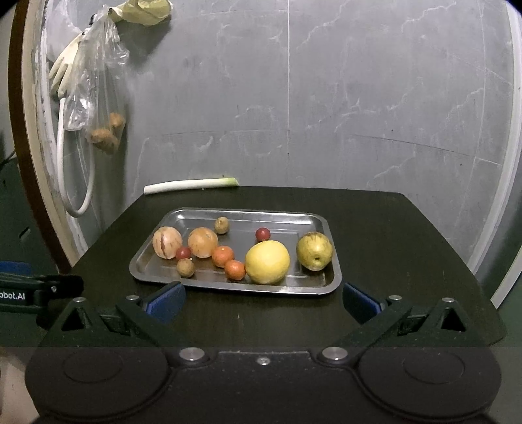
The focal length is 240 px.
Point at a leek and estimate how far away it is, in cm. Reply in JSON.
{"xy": [191, 184], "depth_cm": 57.4}
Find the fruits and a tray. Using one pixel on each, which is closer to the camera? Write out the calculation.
Fruits: pixel (267, 262), depth ≈ 28.4 cm
Tray: pixel (313, 221), depth ≈ 43.5 cm
Depths: 28.4 < 43.5
Closer to the camera: fruits
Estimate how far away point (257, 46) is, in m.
0.43
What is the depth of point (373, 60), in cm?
42.0
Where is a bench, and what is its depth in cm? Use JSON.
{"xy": [408, 261], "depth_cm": 34.1}
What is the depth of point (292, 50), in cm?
42.8
